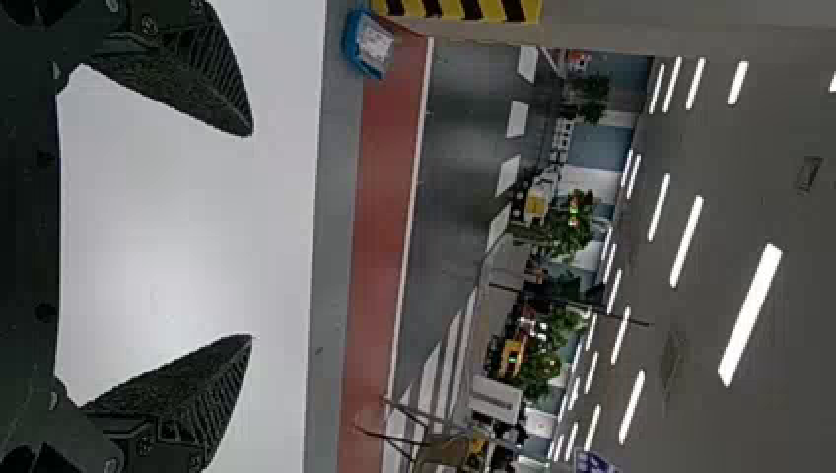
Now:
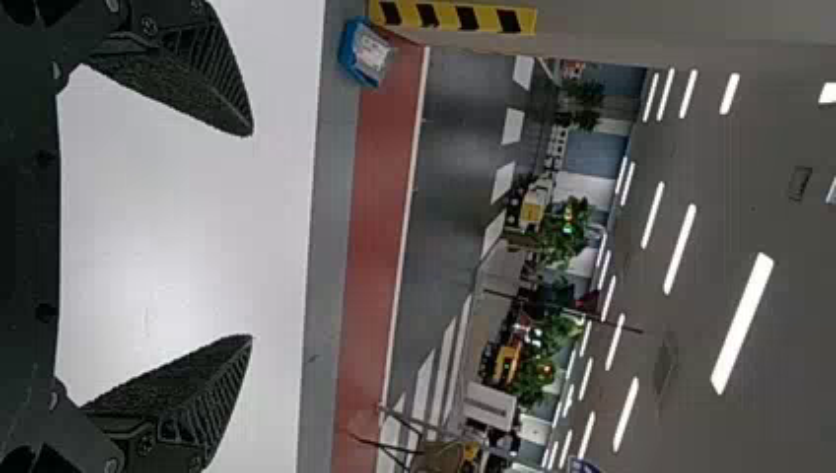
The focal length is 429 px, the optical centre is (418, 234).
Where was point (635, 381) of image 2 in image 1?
[642, 373]
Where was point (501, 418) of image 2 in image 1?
[507, 412]
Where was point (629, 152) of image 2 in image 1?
[635, 145]
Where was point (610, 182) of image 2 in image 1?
[615, 175]
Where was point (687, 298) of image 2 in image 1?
[694, 290]
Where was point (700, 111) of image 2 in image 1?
[707, 102]
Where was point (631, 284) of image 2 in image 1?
[638, 277]
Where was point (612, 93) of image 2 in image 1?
[618, 85]
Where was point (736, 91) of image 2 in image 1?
[744, 81]
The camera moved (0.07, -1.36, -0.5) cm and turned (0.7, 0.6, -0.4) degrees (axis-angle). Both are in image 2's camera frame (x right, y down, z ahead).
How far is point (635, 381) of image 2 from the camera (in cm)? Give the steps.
In image 1: (642, 373)
Lens distortion: small
Without the rotation = (642, 373) rotated by (-0.7, -0.6, 0.4) degrees = (636, 380)
Disparity in x = 636 - 635 = 1 px, too small to triangulate
Estimated depth: about 633.0 cm
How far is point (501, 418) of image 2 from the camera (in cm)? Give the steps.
In image 1: (507, 412)
Lens distortion: small
Without the rotation = (507, 412) rotated by (-0.7, -0.6, 0.4) degrees = (502, 418)
Disparity in x = 502 - 501 = 1 px, too small to triangulate
Estimated depth: about 713.1 cm
